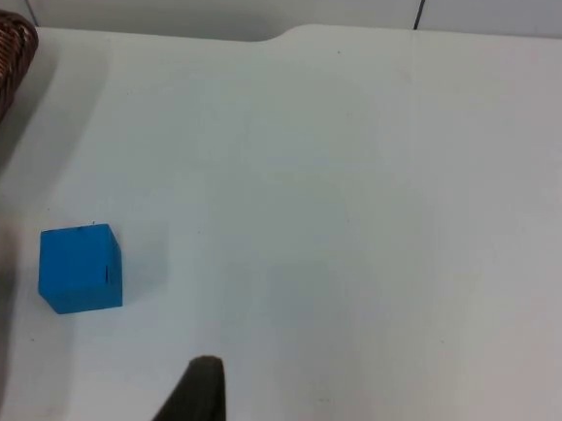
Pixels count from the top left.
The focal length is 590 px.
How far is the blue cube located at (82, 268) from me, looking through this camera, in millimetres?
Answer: around 431 millimetres
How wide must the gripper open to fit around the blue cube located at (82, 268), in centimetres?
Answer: around 6.7 centimetres
